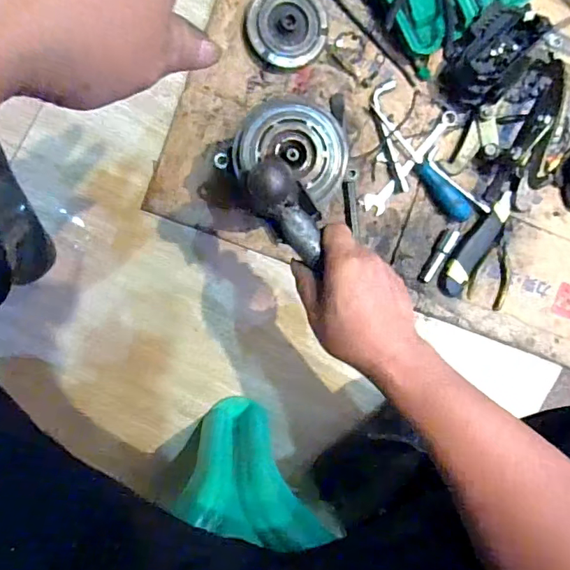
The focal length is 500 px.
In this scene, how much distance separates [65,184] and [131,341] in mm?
220

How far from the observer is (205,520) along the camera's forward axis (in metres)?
0.488

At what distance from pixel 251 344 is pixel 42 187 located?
33.7 centimetres

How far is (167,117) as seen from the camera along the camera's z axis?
64.0 centimetres

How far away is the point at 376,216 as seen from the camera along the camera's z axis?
26.34 inches

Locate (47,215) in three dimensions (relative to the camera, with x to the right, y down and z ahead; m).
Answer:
(-0.302, -0.088, 0.628)

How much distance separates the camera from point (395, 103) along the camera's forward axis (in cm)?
66.8

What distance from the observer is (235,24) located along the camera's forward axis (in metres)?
0.631

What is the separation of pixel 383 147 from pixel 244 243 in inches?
8.88

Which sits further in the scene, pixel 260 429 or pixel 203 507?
pixel 260 429

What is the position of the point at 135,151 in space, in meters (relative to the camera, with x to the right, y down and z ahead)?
(-0.195, -0.174, 0.641)

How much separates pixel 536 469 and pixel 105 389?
529mm

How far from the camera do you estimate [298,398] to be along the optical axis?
70.1 centimetres

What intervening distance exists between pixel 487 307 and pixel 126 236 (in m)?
0.505

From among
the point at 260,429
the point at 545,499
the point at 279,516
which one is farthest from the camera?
the point at 260,429

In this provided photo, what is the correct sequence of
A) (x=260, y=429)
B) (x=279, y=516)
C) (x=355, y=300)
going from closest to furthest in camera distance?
(x=355, y=300)
(x=279, y=516)
(x=260, y=429)

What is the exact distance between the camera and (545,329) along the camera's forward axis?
2.356 feet

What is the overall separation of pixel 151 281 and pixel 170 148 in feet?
0.579

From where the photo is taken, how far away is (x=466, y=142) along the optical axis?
0.662m

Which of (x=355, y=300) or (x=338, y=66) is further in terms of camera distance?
(x=338, y=66)

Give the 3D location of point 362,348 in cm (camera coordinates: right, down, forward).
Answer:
(5.7, 4.6, 36.4)

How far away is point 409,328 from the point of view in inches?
15.16
